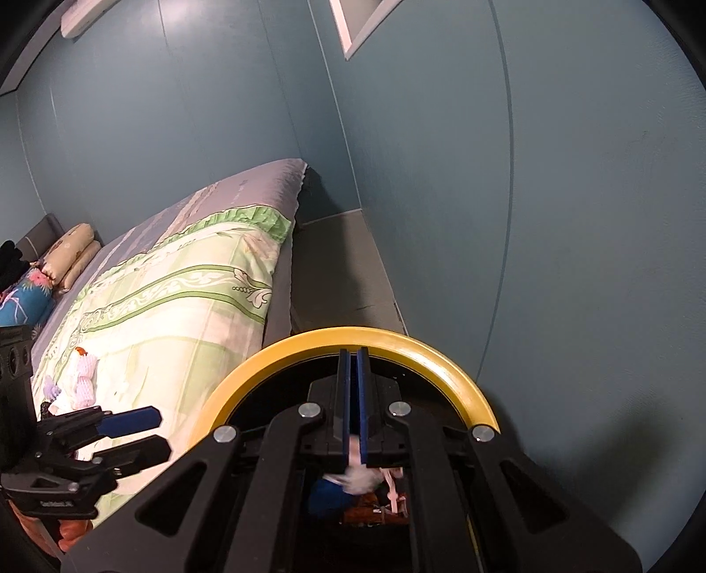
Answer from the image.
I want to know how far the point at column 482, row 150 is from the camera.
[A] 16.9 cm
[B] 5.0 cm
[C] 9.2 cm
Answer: [A] 16.9 cm
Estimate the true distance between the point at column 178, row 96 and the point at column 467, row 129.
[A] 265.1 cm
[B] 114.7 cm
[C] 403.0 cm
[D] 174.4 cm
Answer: [D] 174.4 cm
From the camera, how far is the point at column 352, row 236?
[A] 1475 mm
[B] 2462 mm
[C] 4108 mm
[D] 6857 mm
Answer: [A] 1475 mm
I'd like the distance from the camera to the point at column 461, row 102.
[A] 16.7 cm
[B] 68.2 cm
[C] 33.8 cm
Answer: [A] 16.7 cm
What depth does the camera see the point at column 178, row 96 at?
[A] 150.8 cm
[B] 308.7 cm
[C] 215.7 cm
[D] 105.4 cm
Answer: [D] 105.4 cm
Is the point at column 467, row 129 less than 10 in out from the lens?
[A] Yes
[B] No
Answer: [A] Yes
